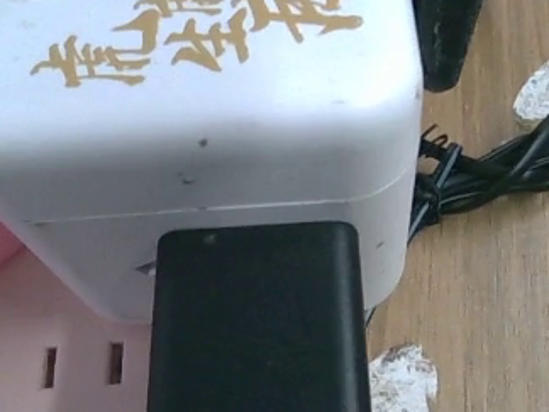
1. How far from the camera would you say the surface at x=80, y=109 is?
Looks like 2.8 in.
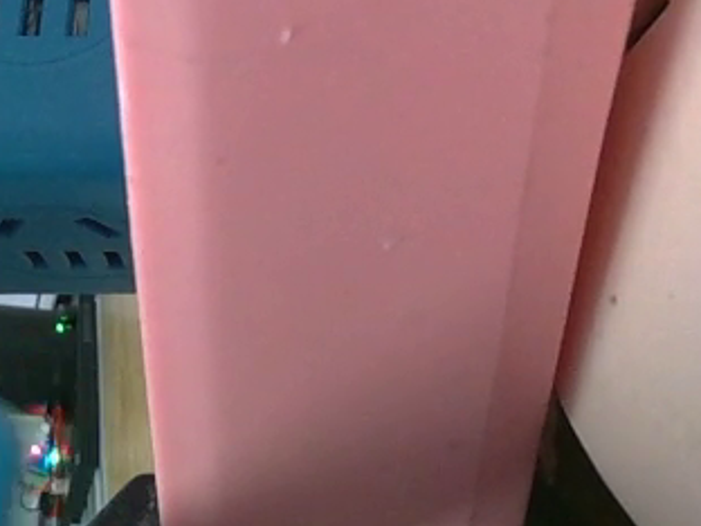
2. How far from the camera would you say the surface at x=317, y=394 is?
Looks like 2.6 in.
